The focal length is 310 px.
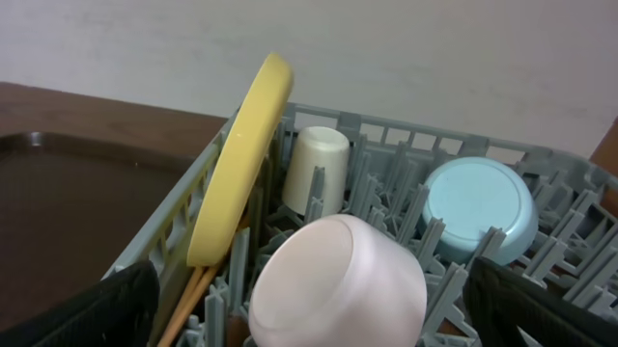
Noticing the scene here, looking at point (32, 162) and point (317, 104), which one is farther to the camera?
point (317, 104)

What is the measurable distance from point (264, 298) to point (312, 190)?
0.142 meters

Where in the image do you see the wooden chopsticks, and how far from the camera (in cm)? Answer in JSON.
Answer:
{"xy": [187, 295], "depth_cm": 24.1}

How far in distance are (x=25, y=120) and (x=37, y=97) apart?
10.1cm

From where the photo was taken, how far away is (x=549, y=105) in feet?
1.905

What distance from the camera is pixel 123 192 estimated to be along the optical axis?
368 millimetres

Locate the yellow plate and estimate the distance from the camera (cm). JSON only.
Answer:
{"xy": [241, 153], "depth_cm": 17.6}

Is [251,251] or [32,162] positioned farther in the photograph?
[32,162]

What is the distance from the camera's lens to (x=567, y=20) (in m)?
0.515

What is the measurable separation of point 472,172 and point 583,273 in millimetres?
179

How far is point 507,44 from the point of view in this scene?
535 mm

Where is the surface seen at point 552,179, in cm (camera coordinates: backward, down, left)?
(-46.0, 1.1, -36.5)

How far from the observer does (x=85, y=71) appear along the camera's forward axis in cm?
58.6

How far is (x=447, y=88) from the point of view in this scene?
1.879 ft

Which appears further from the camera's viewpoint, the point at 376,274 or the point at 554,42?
the point at 554,42

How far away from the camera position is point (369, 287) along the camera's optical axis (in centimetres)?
16.4

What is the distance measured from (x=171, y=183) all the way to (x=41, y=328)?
0.361 metres

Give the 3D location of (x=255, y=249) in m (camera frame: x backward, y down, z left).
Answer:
(-0.291, 0.072, 0.047)

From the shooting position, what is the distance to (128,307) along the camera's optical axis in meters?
0.083
